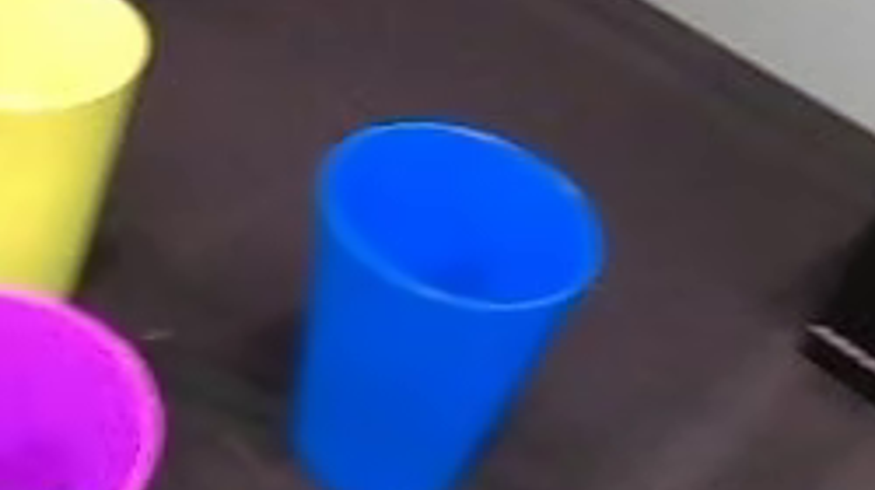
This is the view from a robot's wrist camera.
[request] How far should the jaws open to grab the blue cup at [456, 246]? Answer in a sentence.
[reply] That'd be about 5.6 cm.
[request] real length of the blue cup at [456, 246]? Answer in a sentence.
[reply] It's about 9.3 cm long.
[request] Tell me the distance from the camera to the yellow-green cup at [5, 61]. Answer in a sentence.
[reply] It's roughly 36.7 cm from the lens.
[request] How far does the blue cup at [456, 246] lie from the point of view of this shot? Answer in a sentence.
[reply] The blue cup at [456, 246] sits about 35.2 cm away.
